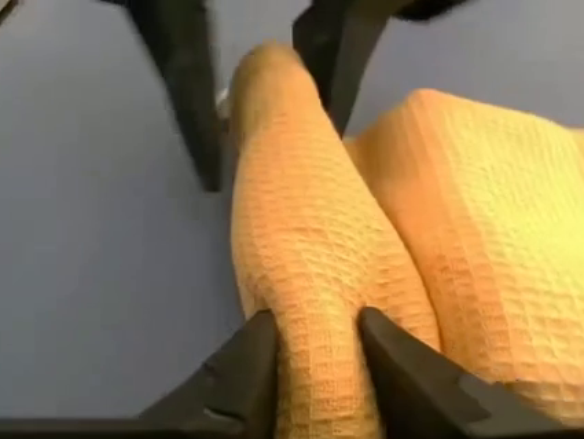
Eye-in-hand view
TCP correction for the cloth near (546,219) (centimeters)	8.1 to the right, 1.2 up
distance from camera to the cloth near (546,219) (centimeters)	15.1
